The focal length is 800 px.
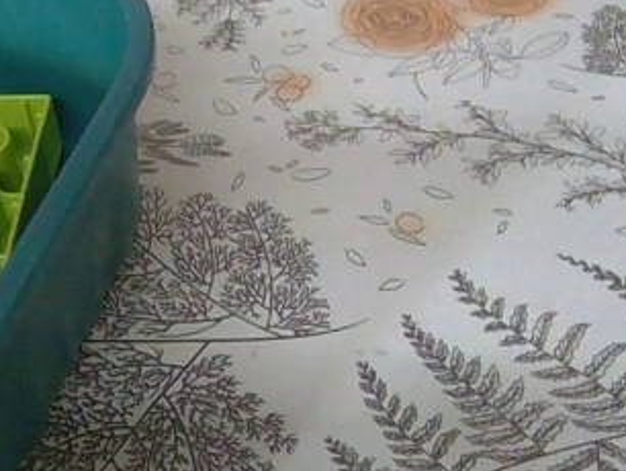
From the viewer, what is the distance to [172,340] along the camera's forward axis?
196mm

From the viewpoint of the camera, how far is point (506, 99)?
0.26 m

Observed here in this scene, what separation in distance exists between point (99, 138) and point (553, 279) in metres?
0.12

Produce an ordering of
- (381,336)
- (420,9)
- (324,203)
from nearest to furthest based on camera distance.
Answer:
(381,336), (324,203), (420,9)

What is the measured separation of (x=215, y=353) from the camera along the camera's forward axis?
0.639 ft

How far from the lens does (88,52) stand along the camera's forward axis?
7.83 inches

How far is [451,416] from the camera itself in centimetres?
18.8

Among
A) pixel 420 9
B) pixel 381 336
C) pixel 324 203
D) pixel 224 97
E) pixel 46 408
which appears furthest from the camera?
pixel 420 9

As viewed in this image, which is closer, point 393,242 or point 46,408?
point 46,408

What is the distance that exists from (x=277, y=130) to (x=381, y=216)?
0.04 metres

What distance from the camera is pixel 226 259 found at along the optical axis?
0.698 feet

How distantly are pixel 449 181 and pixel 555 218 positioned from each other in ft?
0.10

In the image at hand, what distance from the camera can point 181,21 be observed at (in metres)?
0.28

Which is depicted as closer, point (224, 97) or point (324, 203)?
point (324, 203)

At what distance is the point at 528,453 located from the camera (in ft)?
0.60

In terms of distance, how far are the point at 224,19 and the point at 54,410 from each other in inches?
6.09

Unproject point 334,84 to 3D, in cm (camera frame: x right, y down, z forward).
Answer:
(0.6, -4.8, 25.9)

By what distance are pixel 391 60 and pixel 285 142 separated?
0.05 meters

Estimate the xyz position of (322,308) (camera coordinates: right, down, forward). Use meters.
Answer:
(0.002, 0.018, 0.205)

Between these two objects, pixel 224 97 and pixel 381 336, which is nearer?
pixel 381 336

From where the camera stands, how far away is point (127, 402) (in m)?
0.18

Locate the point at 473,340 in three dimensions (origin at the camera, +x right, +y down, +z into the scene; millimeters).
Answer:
(38, 26, 202)

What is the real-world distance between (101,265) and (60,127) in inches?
2.41
